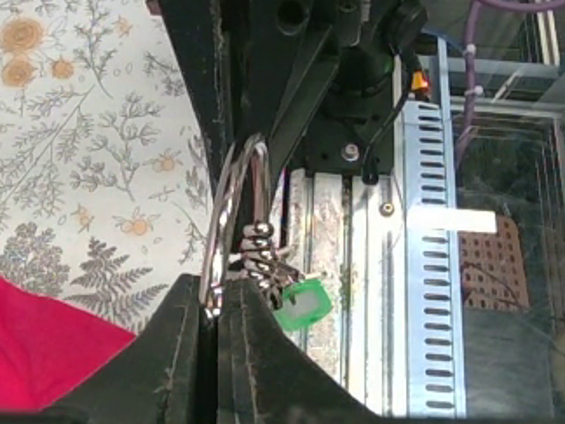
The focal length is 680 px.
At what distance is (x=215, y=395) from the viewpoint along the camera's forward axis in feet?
0.40

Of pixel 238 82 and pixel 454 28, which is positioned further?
pixel 454 28

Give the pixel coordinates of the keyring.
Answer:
(248, 182)

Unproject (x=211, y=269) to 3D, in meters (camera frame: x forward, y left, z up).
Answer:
(0.133, 0.014, -0.011)

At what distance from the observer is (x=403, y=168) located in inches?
21.79

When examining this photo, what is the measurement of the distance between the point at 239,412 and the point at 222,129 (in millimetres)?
135

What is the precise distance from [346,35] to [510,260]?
1.135 feet

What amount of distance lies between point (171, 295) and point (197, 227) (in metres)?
0.40

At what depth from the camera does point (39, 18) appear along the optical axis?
594 millimetres

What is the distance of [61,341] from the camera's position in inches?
17.84

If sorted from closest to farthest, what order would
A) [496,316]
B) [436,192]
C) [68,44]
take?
[496,316]
[436,192]
[68,44]

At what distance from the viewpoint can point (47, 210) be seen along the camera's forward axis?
51.7 cm

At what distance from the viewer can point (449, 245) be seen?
1.734 feet

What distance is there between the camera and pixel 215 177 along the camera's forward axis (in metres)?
0.21

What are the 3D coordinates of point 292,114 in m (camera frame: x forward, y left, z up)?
(0.228, -0.003, 0.033)

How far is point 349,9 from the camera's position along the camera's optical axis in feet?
0.72

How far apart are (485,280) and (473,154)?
108 mm

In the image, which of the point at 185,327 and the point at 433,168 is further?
the point at 433,168
